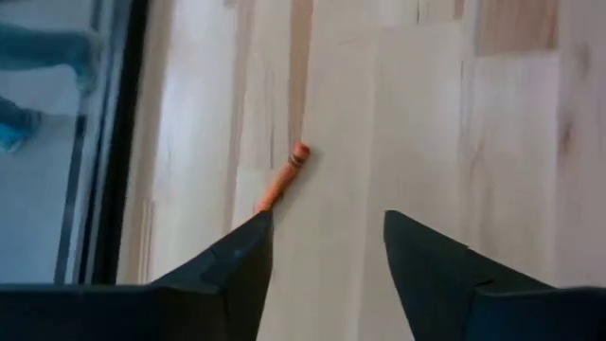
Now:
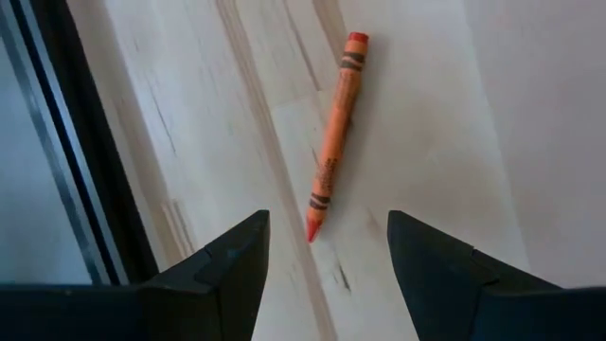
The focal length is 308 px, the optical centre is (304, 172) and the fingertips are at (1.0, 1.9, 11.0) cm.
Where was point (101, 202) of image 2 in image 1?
[104, 183]
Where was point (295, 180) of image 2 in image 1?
[235, 218]
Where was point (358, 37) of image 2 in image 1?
[302, 147]
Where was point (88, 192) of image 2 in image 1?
[98, 171]
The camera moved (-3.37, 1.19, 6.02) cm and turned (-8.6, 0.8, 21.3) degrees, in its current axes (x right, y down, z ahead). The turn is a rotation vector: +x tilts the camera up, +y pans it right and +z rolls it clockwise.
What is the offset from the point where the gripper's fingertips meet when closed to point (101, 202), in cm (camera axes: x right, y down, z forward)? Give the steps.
Match in image 1: (104, 183)
Lens distortion: small
Corrected for the turn = (104, 183) rotated by (8.6, -0.8, -21.3) degrees = (110, 210)
Disparity in x = 110 - 101 = 9 px, too small to triangulate
Estimated depth: about 15.8 cm
Right of the camera: about -10.6 cm
Down from the camera: about 1.5 cm
From the fingertips = (right, down, depth) - fingertips = (-10.6, 1.5, 15.8) - (1.0, 1.9, 11.0) = (-11.6, -0.4, 4.8) cm
Is that point where the fingertips would close? no
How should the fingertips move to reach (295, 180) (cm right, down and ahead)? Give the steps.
Match in image 1: (235, 218)
Lens distortion: small
Corrected for the turn = (235, 218) rotated by (8.6, -0.8, -21.3) degrees = (244, 195)
Disparity in x = 244 - 295 = -51 px
Pixels from centre = 244 - 304 = -60 px
Depth = (focal length * move right - pixels from centre * move ahead) / disparity = (308 * (-3.37) - (-60) * 6.02) / (-51) = (-1037.96 - (-361.2)) / (-51) = -676.76 / (-51) = 13.3 cm
Right of the camera = (x - centre x) * depth / focal length = (295 - 304) * 13.3 / 308 = -0.4 cm
Down from the camera = (y - centre y) * depth / focal length = (180 - 172) * 13.3 / 308 = 0.3 cm
From the fingertips = (right, down, depth) - fingertips = (-0.4, 0.3, 13.3) - (1.0, 1.9, 11.0) = (-1.4, -1.6, 2.3) cm
Is that point where the fingertips would close? no
